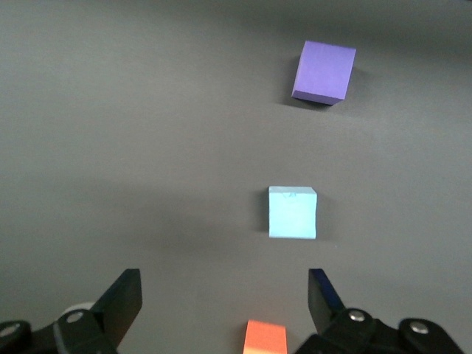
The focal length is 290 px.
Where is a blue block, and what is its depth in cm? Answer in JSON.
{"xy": [293, 212], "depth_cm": 38.6}
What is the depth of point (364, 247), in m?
0.423
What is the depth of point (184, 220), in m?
0.449
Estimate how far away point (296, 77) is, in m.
0.405
